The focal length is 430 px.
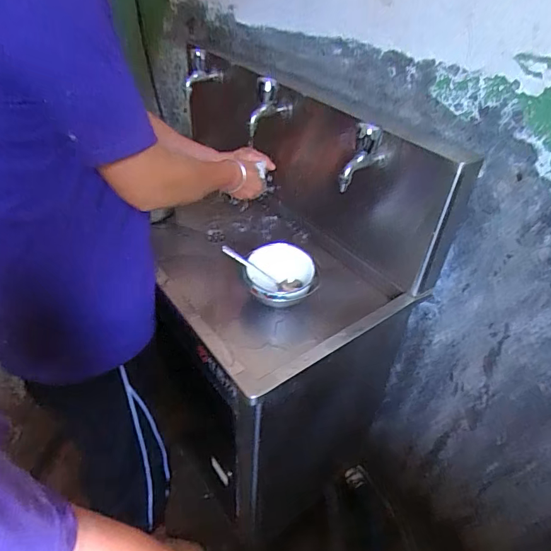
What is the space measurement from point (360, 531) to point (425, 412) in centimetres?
43.0

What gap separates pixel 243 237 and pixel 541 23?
64.0cm

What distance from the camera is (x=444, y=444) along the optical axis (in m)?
1.015

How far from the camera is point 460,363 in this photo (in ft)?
2.874

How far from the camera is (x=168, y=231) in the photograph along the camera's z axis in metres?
0.957

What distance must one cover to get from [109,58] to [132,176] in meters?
0.145

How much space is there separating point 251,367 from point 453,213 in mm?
421

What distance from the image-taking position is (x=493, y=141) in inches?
25.29

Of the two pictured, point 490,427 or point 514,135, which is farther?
point 490,427

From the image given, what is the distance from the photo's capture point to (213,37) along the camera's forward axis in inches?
48.23

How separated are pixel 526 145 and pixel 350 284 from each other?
36.5cm

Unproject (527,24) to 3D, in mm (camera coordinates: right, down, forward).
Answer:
(320, -318, 547)

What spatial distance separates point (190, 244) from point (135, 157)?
427mm

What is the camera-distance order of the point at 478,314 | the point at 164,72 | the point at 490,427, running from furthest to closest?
the point at 164,72 > the point at 490,427 > the point at 478,314

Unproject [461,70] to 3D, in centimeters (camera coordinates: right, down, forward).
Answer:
(27.4, -30.2, 63.6)

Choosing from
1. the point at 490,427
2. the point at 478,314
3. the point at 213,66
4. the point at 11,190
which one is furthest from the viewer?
the point at 213,66

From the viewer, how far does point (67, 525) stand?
0.945ft

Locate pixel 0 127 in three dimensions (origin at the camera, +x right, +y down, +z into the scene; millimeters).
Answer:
(-348, -187, 545)

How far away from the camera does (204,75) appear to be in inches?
42.40

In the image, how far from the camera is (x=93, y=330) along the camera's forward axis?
2.637ft

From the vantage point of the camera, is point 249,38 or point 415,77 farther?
point 249,38

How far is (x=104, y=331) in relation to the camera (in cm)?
82.1

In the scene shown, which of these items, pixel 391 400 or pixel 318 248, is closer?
pixel 318 248
